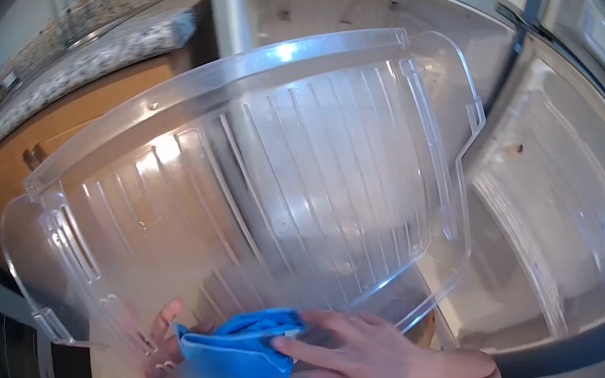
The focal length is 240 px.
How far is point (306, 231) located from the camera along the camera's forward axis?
1329 millimetres

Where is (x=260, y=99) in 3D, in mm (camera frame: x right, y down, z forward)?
(-192, -413, 1045)

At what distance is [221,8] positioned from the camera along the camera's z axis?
240 mm

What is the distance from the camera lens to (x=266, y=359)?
0.196 m

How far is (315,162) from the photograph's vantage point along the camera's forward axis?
1.063 m

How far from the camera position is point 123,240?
175 mm

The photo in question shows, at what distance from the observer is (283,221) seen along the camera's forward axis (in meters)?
1.394

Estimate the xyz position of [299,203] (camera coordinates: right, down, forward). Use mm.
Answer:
(-15, 74, 1256)

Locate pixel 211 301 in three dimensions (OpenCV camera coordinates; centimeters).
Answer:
(-20.5, 25.3, 47.3)

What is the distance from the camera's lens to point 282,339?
181 mm

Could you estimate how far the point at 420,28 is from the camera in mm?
509

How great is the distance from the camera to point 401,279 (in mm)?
304
